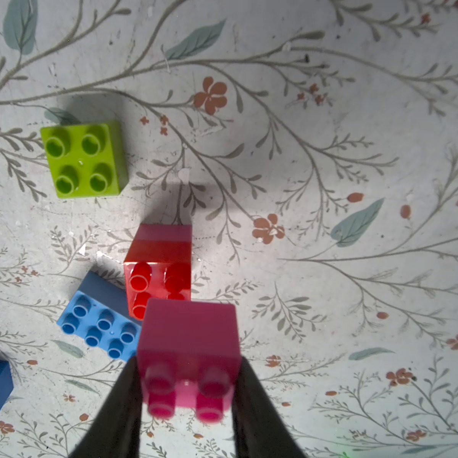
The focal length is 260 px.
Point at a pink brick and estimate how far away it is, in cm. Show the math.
Location: (190, 357)
Opposite edges: (137, 357), (239, 364)
Size in pixels = √((239 − 137)² + (364 − 357)²) = 102 px
Physical size ≈ 3.1 cm
Distance = focal length × physical size ÷ size in pixels = 260 × 3.1 ÷ 102 = 7.9 cm
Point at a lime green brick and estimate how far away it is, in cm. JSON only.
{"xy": [85, 155], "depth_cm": 11.9}
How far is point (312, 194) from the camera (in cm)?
14.4
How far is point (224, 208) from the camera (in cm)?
14.8
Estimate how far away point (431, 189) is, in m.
0.141
